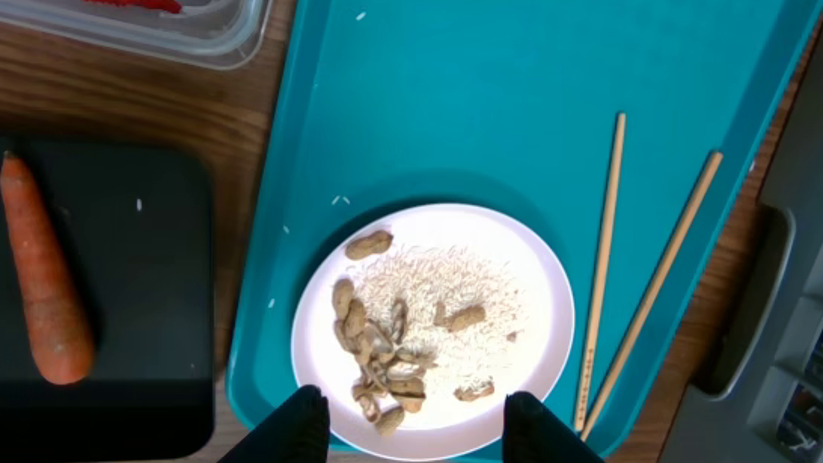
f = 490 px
- If we cropped this photo down to only its left half, would the carrot still be in it?
= yes
- Camera's-eye view: which sideways move, right or left, would carry the gripper clear of the carrot?
= right
